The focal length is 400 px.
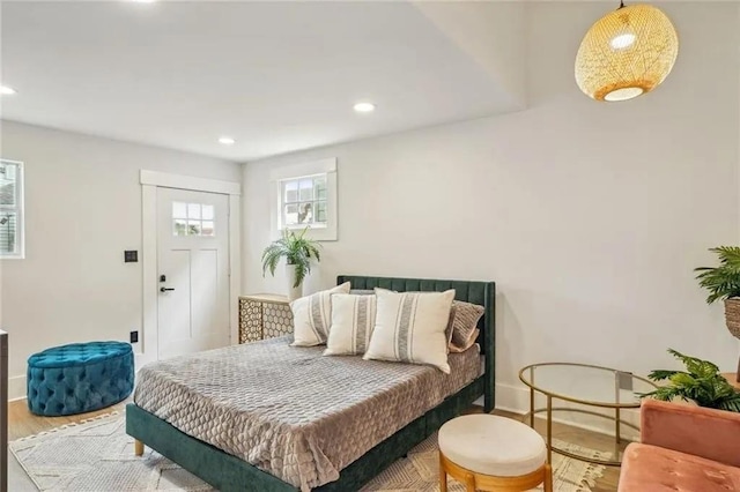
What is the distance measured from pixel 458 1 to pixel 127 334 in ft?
13.0

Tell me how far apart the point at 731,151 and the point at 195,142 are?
4.12 m

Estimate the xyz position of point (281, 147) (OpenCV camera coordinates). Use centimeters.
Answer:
(-91, -101, 412)

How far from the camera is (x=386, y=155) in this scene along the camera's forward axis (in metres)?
3.70

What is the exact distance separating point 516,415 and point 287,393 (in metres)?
1.86

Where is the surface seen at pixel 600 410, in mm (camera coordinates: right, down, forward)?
(1549, 1107, 2703)

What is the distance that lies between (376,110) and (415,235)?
1.11 metres

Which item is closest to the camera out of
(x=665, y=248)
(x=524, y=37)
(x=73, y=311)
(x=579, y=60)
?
(x=579, y=60)

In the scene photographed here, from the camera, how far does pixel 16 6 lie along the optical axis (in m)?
1.72

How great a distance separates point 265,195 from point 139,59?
2578 mm

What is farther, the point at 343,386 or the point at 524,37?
the point at 524,37

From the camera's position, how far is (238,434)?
1.74 metres

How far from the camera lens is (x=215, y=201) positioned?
4.68 metres

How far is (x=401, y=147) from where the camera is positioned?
3602mm

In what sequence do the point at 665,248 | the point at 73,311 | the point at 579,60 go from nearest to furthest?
the point at 579,60 < the point at 665,248 < the point at 73,311

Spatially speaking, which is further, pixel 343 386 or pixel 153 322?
pixel 153 322

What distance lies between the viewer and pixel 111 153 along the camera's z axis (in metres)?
3.79

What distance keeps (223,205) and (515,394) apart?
369 cm

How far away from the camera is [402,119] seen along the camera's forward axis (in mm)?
3248

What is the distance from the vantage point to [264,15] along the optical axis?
1.80 m

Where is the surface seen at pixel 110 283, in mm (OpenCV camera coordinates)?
(-2435, 352, 3775)

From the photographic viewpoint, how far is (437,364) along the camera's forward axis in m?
2.44

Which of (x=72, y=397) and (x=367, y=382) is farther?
(x=72, y=397)
